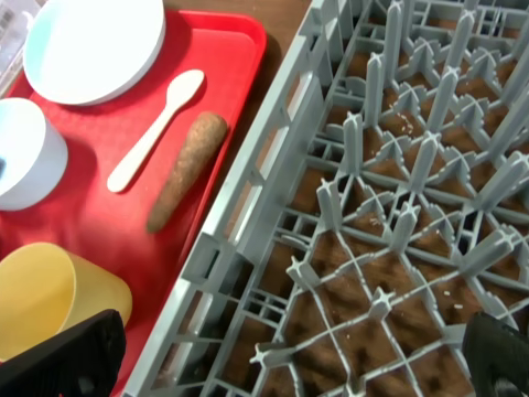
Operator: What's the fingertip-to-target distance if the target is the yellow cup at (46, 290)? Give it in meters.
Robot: The fingertips are 0.282 m from the yellow cup at (46, 290).
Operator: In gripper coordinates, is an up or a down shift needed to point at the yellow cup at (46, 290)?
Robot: To aim directly at the yellow cup at (46, 290), the end effector must shift, in its own frame, down.
